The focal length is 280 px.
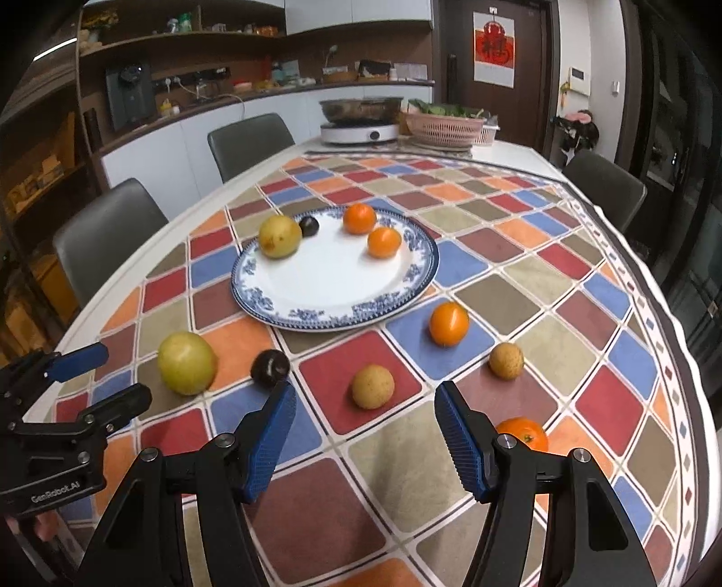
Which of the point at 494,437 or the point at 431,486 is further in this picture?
the point at 431,486

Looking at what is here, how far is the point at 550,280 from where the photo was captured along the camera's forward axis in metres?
0.259

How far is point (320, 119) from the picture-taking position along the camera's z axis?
5.331 ft

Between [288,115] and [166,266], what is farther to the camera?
[288,115]

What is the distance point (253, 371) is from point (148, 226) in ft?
2.610

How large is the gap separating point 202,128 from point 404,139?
86.4 cm

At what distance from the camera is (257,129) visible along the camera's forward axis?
0.789 m

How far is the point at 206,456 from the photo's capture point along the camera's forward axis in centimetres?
6.4

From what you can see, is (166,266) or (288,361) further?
(166,266)

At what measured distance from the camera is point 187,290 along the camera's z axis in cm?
27.6

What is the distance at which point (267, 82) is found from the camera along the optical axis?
142.1 centimetres

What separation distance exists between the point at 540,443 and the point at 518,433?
0.016 m

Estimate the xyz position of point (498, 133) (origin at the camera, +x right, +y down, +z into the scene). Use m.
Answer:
(1.088, -1.448, 1.738)

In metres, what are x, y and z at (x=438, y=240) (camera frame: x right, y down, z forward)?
(0.087, -0.084, 0.316)

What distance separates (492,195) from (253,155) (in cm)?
77.7

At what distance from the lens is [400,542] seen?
11.3 centimetres

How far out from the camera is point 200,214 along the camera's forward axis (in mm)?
437

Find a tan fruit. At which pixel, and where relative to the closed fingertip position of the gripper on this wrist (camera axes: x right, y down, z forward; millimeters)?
[372,386], offset (4, 9, 35)
